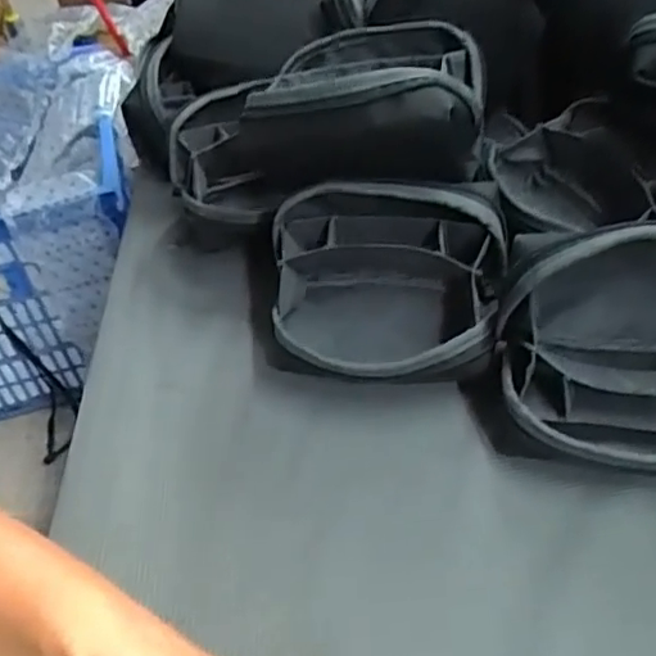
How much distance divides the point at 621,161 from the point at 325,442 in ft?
1.081

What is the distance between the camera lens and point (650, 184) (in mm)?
514

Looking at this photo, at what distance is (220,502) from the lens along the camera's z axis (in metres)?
0.472

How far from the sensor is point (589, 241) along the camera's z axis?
1.348 ft

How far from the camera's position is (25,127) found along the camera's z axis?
7.666 feet

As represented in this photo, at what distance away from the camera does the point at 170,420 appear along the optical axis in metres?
0.527

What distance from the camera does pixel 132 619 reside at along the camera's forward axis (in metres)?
0.217

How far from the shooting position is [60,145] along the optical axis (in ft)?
6.966

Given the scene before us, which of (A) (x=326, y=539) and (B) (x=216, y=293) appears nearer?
(A) (x=326, y=539)

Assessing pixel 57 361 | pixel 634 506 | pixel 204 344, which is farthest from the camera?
pixel 57 361

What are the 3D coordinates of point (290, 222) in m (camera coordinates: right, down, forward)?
(-0.028, -0.079, 0.546)

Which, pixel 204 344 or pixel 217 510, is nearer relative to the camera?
pixel 217 510

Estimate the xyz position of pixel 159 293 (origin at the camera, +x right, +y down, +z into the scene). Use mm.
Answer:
(-150, -31, 646)

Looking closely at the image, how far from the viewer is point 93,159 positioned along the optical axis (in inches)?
79.26

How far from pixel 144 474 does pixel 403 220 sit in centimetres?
25.5

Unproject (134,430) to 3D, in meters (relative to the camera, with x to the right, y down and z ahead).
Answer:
(-0.139, 0.074, 0.519)

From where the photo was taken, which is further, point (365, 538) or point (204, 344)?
point (204, 344)

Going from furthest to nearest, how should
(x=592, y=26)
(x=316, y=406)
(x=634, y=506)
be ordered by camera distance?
(x=592, y=26) → (x=316, y=406) → (x=634, y=506)

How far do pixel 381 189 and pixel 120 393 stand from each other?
0.811 ft

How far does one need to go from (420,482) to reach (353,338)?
0.153 metres

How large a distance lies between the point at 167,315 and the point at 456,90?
0.301 meters

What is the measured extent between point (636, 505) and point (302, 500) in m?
0.206

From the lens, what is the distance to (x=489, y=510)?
44.0cm
